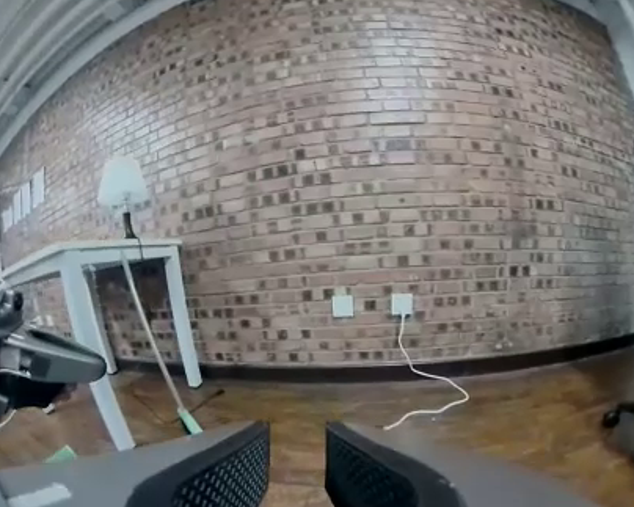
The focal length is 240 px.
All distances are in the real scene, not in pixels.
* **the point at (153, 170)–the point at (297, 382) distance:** 132 cm.
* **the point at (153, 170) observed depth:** 109 cm.
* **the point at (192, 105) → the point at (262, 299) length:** 104 cm.
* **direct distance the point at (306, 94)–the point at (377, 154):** 41 cm.
